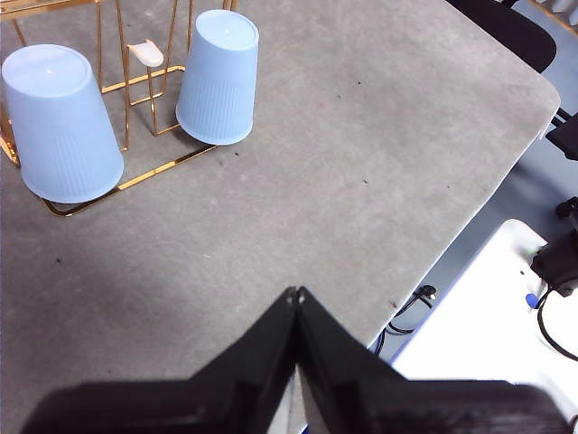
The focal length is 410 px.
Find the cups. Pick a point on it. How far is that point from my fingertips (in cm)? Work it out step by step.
Where the fingertips would meet: at (295, 300), depth ≈ 13.3 cm
Cups: at (59, 122), depth ≈ 29.7 cm
Ahead = object depth - fingertip depth = 29.7 - 13.3 = 16.4 cm
Right of the fingertips ≈ -17.0 cm
Down from the fingertips ≈ -9.5 cm
Total distance = sqrt(ahead^2 + right^2 + down^2) = sqrt(16.4^2 + (-17.0)^2 + (-9.5)^2) = 25.5 cm
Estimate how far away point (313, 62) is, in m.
0.62
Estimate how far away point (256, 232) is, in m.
0.44
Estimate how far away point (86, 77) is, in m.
0.30
